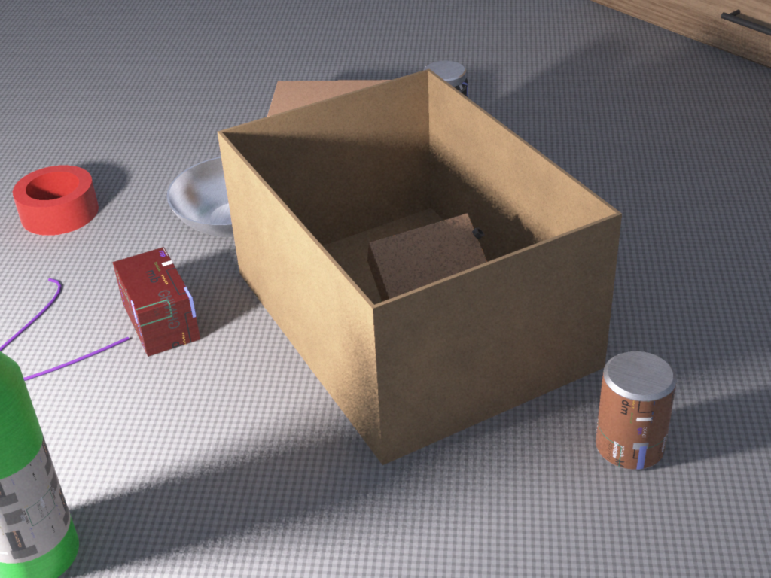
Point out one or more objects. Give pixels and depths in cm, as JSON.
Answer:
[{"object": "can", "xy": [635, 409], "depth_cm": 109.0}, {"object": "box", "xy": [156, 301], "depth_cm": 129.8}]

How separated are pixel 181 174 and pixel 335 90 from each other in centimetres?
29.4

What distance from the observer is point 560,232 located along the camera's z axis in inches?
49.40

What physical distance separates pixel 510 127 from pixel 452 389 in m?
0.69

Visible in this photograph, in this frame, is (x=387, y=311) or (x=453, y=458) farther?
(x=453, y=458)

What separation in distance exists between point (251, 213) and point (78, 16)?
3.461 feet

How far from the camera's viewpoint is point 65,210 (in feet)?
5.00

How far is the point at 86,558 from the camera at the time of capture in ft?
3.57

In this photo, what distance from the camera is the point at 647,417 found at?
1.09 meters

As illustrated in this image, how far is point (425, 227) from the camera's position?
1275 mm

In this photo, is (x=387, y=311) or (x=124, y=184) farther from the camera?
(x=124, y=184)

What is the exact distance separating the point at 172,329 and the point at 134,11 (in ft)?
3.45

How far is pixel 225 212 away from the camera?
156.1 cm

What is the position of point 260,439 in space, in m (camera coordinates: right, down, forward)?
(-0.140, 0.169, 1.207)

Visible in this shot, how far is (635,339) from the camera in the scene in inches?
51.64

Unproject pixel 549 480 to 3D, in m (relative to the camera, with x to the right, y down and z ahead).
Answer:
(0.174, 0.203, 1.142)

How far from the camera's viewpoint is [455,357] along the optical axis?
3.711 feet
